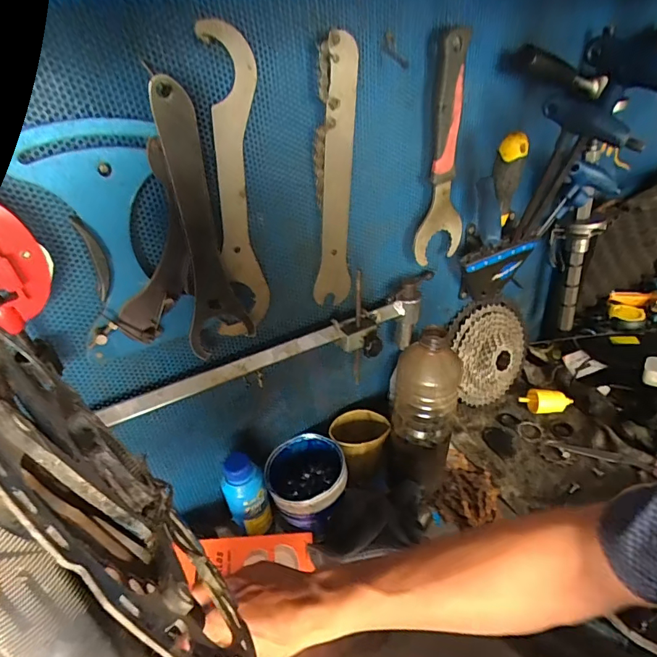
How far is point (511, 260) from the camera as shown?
1.996ft

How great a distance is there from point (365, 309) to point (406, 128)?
206 millimetres

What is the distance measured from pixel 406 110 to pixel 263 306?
250 millimetres

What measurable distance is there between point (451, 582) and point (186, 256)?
36.0cm

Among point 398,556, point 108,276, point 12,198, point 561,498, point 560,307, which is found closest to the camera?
point 12,198

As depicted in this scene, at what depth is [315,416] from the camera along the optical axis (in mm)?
621

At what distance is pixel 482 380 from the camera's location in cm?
69.2

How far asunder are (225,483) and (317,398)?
16.3 centimetres

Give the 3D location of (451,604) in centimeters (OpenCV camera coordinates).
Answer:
(10.4, 23.4, 37.6)

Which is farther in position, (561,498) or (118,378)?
(561,498)

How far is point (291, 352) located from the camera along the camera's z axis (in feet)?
1.642

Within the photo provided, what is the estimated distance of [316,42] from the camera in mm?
377

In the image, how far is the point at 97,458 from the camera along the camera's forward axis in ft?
0.560

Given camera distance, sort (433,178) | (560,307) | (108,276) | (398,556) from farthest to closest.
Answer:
(560,307) → (433,178) → (398,556) → (108,276)

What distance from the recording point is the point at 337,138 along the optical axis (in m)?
0.425

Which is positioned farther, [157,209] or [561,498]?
[561,498]

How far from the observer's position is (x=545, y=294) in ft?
2.558

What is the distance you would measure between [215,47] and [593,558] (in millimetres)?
491

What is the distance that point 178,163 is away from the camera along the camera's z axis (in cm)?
34.4

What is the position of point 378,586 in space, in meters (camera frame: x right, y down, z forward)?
(0.044, 0.227, 0.390)

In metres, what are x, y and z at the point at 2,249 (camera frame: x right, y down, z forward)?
(-0.229, -0.056, 0.311)

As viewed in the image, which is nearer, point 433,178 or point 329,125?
point 329,125

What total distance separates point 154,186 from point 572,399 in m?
0.703
